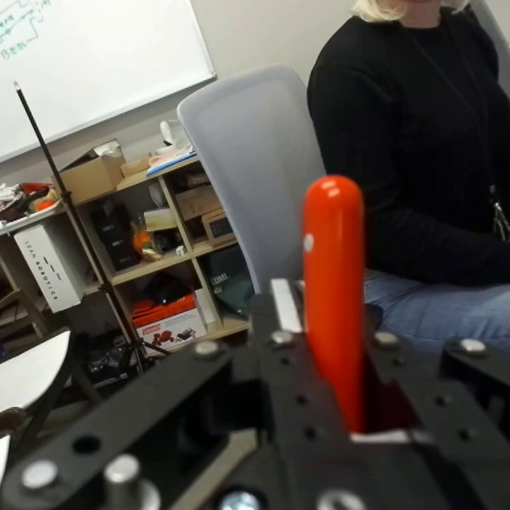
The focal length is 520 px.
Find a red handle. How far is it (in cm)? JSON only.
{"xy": [331, 218], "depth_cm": 11.5}
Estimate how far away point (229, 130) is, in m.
1.205
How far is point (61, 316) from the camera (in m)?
2.370
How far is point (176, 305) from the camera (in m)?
2.291
